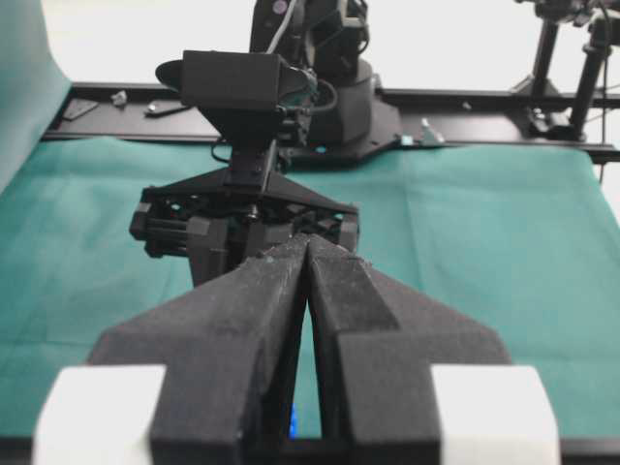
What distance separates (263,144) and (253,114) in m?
0.043

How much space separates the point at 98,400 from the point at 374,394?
0.023 m

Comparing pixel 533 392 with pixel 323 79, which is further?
pixel 323 79

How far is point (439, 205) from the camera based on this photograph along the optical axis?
670mm

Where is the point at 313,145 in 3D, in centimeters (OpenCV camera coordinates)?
(1.7, -10.0, 74.3)

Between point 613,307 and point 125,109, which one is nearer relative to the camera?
point 613,307

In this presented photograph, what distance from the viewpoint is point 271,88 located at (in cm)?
31.3

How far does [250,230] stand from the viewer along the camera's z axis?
13.97 inches

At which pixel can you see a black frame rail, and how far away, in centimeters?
(484,97), 86.2 centimeters

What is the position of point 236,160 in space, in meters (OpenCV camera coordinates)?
(-0.037, -0.041, 0.372)

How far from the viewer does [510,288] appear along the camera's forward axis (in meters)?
0.568

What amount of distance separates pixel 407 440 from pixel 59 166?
747mm

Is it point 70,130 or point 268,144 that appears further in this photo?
point 70,130

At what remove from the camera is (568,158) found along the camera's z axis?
74.8cm

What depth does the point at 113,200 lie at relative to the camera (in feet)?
2.230

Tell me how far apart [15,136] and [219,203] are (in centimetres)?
46.3

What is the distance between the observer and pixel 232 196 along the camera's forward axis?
14.28 inches

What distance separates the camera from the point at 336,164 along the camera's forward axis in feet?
2.388
